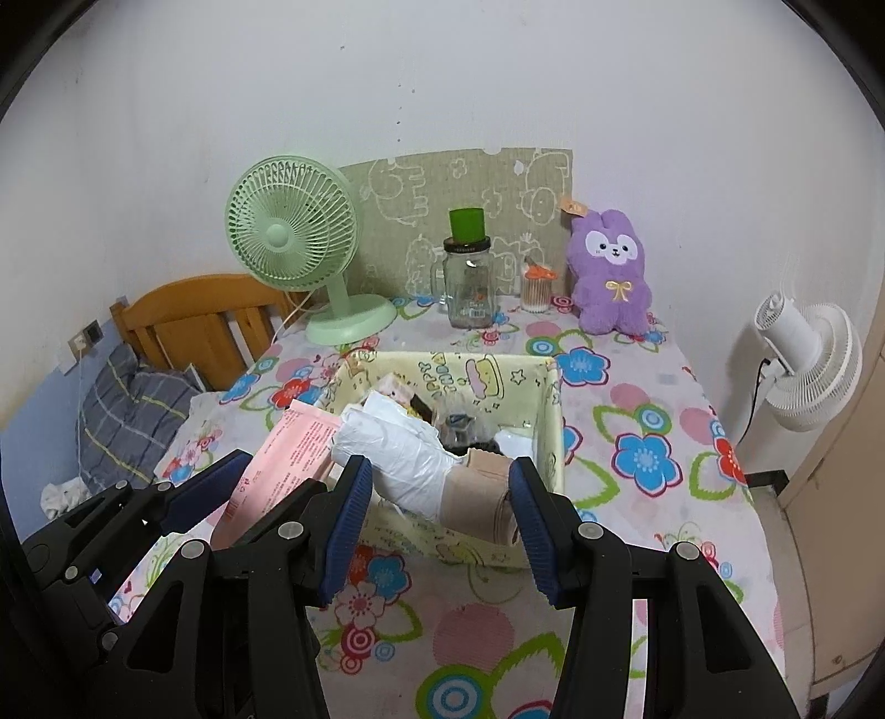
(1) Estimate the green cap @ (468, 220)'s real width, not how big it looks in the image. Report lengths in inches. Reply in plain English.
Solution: Around 1.9 inches, I'd say.
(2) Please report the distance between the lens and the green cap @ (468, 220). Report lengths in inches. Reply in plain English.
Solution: Depth: 17.8 inches.
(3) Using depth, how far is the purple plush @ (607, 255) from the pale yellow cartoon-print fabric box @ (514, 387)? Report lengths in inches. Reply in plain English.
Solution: Roughly 12.6 inches in a straight line.
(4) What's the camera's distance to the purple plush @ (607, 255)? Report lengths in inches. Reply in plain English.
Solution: 18.2 inches from the camera.
